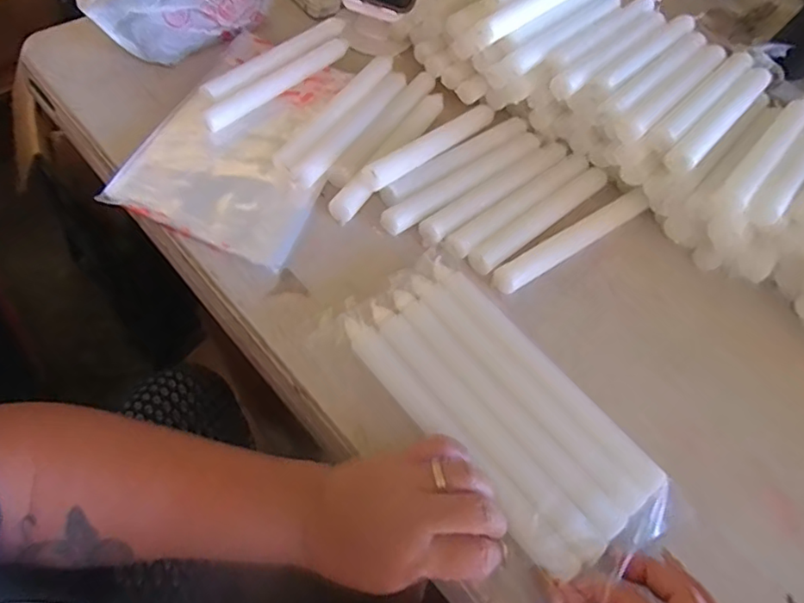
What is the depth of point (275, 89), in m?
0.554
